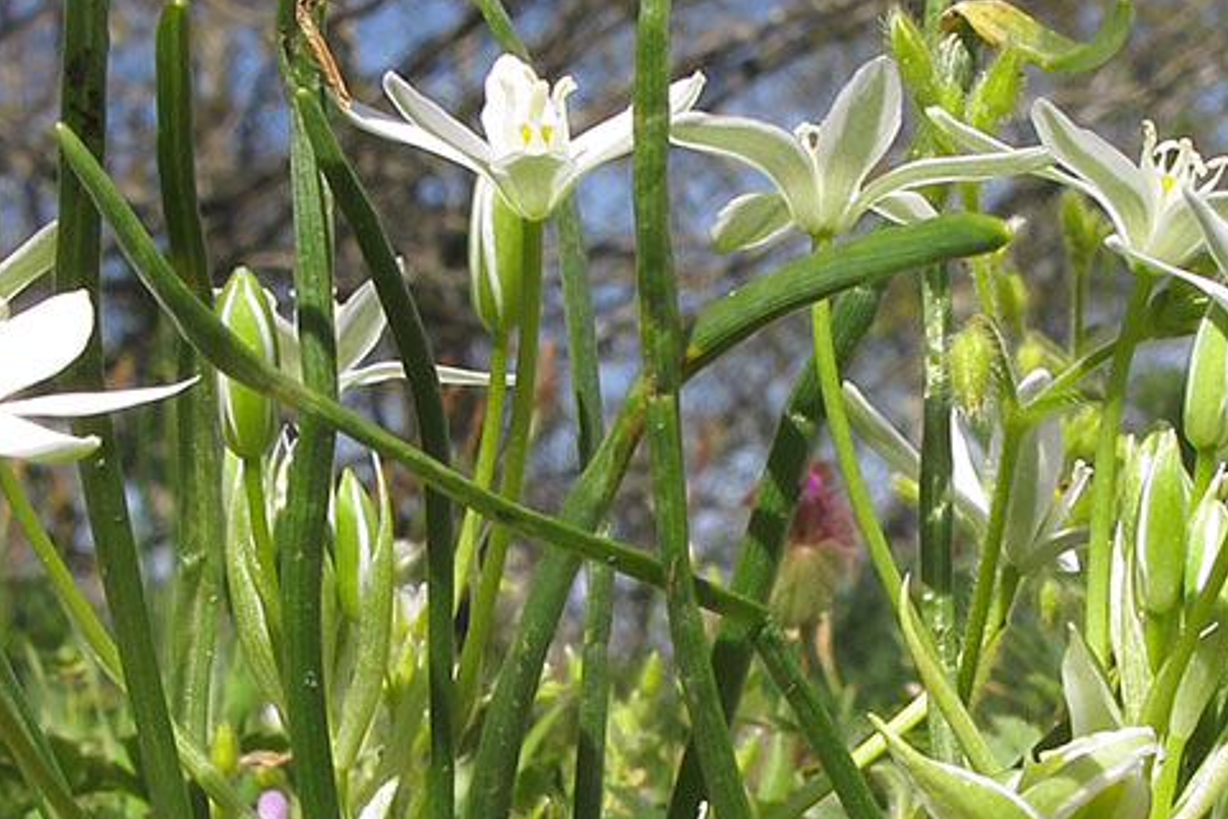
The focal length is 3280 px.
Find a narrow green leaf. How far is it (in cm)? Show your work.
Pixel: (836, 276)
Edge pixels: (688, 335), (999, 218)
Apparent span = √((999 - 688)² + (335 - 218)²) = 332 px
Physical span ≈ 2.1 cm
Distance = focal length × physical span / apparent span = 3280 × 2.1 / 332 = 20.7 cm
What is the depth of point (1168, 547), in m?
0.221
